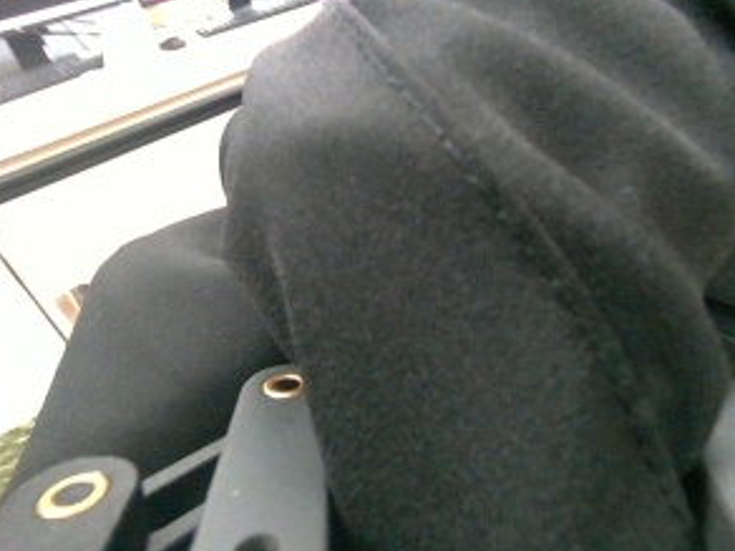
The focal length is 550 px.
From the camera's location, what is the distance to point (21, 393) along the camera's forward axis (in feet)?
4.616

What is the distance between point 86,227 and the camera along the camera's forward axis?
141.6 centimetres

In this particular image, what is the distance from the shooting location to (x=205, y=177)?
5.078 feet

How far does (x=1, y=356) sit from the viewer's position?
4.454 feet

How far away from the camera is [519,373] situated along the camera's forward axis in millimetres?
57

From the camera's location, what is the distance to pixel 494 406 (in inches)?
2.27

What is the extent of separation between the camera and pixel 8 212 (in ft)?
4.285
